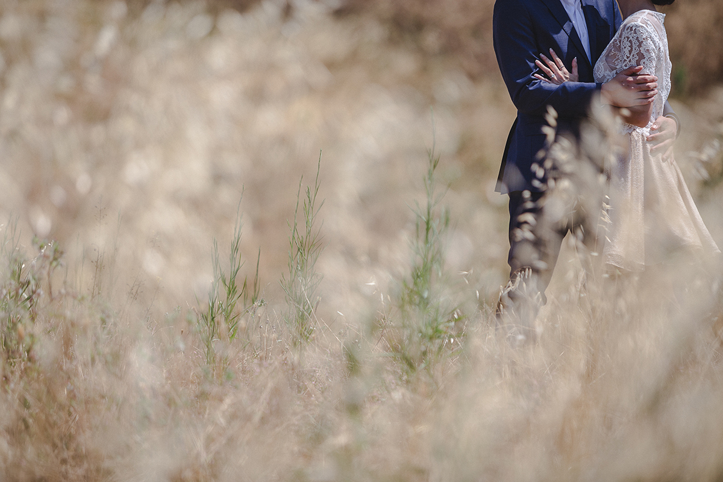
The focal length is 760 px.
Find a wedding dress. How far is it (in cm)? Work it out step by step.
Location: (643, 173)
Endpoints: (637, 12), (654, 261)
Apparent size = √((654 − 637)² + (261 − 12)²) = 250 px
True size ≈ 97.0 cm
Distance from the camera = focal length × true size / apparent size = 760 × 97.0 / 250 = 294.9 cm
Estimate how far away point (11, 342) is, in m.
2.581
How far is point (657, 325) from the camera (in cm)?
249.8
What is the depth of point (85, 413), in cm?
238.2
